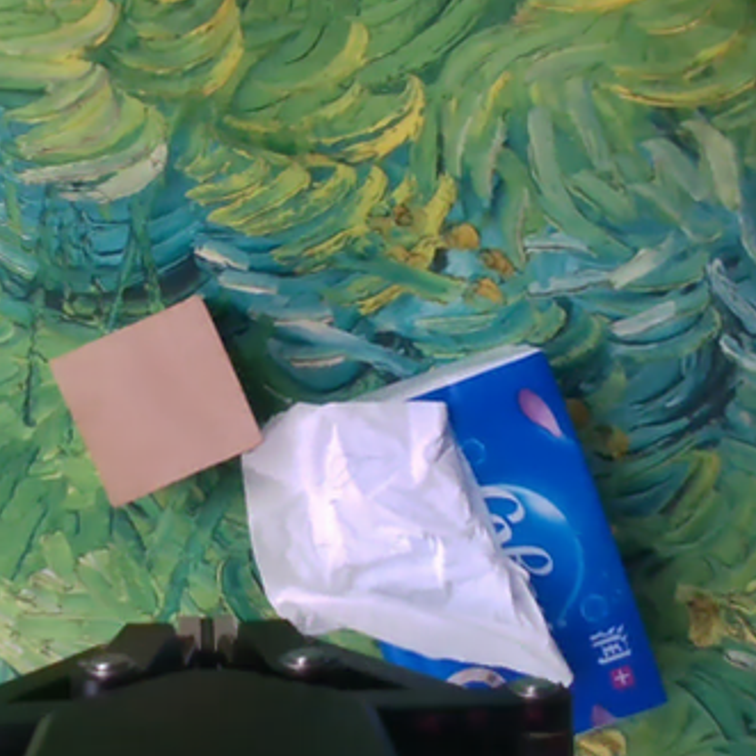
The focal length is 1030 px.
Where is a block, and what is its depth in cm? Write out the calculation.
Location: (151, 384)
Opposite edges: (80, 436), (231, 369)
Apparent size = √((231 - 80)² + (436 - 369)²) = 165 px
True size ≈ 5.9 cm
Depth = focal length × true size / apparent size = 1030 × 5.9 / 165 = 36.8 cm
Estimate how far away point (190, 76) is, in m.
0.42
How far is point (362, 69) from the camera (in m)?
0.42
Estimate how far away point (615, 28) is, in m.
0.42
